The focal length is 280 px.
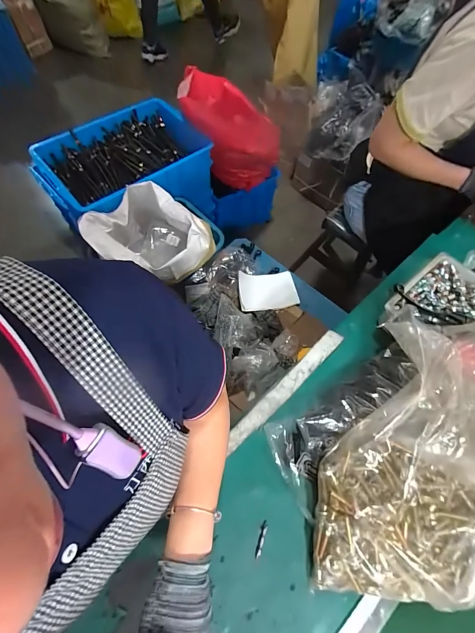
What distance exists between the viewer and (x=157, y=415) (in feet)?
0.81

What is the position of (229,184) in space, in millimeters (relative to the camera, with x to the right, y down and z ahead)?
(-40, -675, 1442)

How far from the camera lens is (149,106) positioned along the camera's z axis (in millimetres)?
1175

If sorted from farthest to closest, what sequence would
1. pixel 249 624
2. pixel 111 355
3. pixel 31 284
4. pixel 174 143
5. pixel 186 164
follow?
pixel 174 143 > pixel 186 164 > pixel 249 624 > pixel 111 355 > pixel 31 284

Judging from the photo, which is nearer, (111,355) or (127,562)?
(111,355)

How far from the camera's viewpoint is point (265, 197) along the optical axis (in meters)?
1.50

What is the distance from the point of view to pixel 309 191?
1727 millimetres

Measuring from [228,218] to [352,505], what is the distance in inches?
56.37

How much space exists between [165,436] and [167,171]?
0.99 m

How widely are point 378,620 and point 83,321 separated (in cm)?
54.1

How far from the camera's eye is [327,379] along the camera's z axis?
528 mm

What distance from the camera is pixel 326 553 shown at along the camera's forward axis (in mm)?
379

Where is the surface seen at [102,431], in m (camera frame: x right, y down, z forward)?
(-0.094, 0.080, 0.197)

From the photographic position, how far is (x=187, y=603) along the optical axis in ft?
0.86

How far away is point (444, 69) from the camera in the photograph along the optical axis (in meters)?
0.55

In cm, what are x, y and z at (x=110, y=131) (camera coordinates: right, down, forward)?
(-50.0, -72.6, 111.1)

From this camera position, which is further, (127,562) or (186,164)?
(186,164)

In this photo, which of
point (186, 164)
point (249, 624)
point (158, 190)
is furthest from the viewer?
point (186, 164)

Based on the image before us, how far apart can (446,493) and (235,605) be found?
1.086ft

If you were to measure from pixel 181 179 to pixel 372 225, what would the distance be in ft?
2.38

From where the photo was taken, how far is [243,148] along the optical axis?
117.2 cm

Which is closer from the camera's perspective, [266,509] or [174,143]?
[266,509]

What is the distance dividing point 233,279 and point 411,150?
0.59 metres
